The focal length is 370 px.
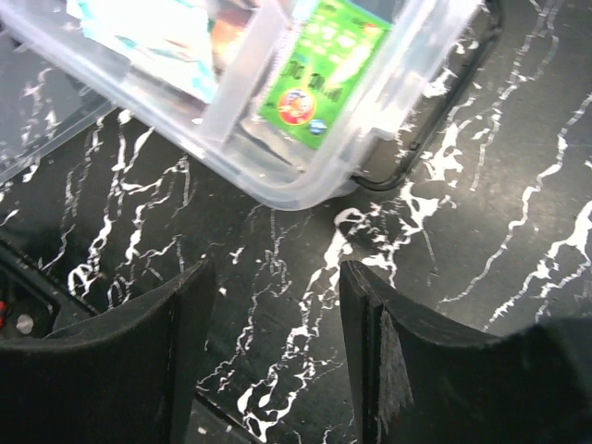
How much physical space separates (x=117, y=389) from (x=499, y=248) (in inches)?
9.91

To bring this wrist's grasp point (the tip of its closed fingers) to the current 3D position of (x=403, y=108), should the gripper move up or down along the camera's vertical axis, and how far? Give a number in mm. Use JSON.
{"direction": "up", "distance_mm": 63}

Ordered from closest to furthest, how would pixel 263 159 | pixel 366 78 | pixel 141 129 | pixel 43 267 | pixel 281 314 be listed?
pixel 366 78 → pixel 263 159 → pixel 281 314 → pixel 141 129 → pixel 43 267

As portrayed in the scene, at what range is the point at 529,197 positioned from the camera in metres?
0.240

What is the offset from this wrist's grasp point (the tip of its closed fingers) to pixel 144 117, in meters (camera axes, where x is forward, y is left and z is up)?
(0.023, 0.064, 0.068)

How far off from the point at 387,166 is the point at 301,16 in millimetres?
138

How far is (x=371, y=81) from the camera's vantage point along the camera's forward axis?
0.454 feet

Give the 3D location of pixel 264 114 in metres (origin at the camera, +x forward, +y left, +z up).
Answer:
(0.157, 0.014, 0.048)

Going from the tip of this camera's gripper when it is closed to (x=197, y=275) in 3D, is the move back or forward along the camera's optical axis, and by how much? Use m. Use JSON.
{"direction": "back", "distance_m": 0.031}

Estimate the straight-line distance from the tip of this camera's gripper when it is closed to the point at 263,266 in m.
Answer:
0.150

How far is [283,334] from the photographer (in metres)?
0.298

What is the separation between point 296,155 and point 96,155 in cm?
25.9

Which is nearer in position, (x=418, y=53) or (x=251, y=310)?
(x=418, y=53)

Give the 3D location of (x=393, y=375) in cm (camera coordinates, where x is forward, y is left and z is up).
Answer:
(7.5, -2.0, -3.1)

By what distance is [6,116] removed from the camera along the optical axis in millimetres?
357

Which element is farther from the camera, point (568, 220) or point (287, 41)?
point (568, 220)

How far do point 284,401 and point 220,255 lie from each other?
0.439ft

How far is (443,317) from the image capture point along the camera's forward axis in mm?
86

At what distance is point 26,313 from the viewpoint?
37.0 centimetres

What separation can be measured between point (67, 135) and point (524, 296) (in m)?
0.405

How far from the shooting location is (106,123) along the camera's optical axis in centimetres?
32.6

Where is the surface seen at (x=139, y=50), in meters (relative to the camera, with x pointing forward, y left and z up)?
(0.181, 0.079, 0.088)

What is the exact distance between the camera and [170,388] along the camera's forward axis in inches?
3.56

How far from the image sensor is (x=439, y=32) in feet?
0.475

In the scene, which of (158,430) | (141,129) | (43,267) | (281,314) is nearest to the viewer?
(158,430)

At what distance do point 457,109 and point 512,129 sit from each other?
1.49 inches

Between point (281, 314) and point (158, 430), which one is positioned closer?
point (158, 430)
